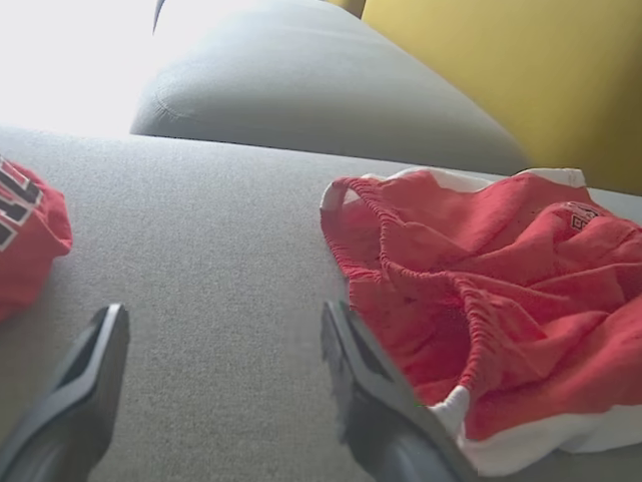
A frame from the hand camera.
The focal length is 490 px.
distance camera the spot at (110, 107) The depth is 128.1 cm.
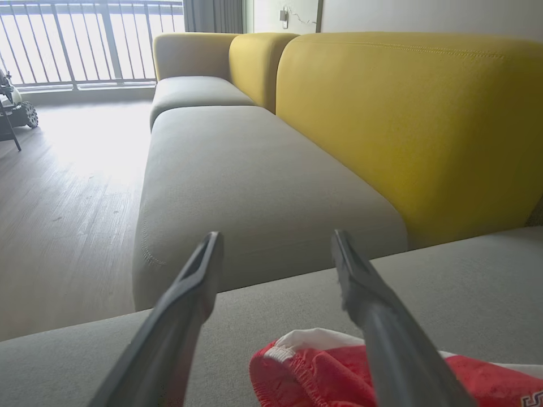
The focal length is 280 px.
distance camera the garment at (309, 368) The depth is 23.6 cm.
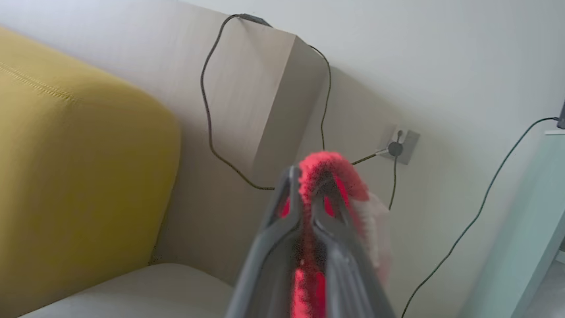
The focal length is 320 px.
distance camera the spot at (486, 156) The depth is 81.0 cm.
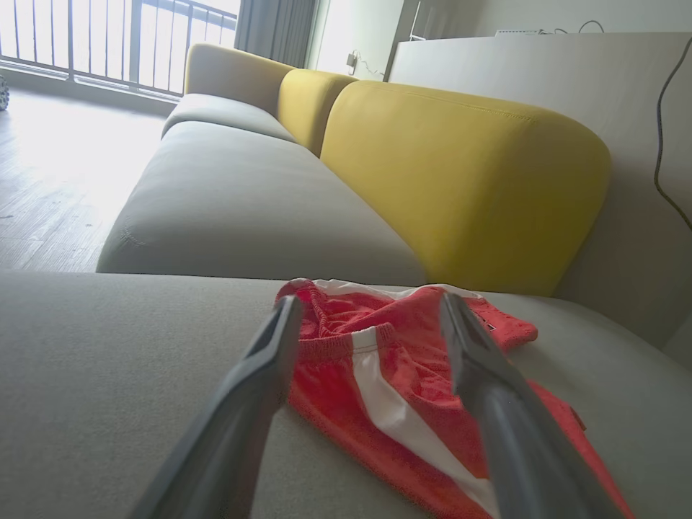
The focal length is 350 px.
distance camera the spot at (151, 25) The depth is 247.2 cm.
